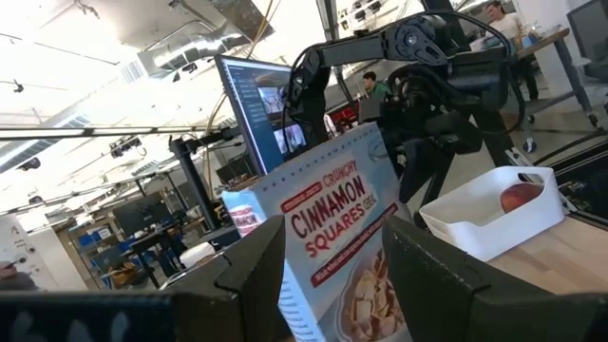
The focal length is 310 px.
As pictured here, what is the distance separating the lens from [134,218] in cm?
384.8

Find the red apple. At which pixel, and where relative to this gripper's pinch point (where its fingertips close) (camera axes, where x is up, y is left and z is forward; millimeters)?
(518, 196), offset (-17, -329, 380)

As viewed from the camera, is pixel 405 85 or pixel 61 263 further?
pixel 61 263

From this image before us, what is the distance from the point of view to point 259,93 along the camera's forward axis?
3.353 feet

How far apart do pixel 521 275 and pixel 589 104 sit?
351.6cm

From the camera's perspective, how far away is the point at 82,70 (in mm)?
3361

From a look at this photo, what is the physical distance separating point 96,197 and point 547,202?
17.835ft

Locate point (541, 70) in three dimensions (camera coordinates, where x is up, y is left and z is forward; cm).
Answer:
(116.6, -265.4, 344.9)

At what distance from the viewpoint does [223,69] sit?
876mm

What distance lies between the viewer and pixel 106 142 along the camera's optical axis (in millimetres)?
4605

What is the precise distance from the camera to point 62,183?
4504 mm

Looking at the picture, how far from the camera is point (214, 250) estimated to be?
1.197m

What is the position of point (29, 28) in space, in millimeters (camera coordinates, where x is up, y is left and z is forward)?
(1216, 2313, 2549)

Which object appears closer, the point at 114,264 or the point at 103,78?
the point at 103,78

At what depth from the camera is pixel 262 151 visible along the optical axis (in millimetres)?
943

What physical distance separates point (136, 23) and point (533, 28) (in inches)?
158.35

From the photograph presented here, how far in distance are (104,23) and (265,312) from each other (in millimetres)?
3687

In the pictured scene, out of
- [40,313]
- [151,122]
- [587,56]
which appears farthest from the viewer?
[151,122]
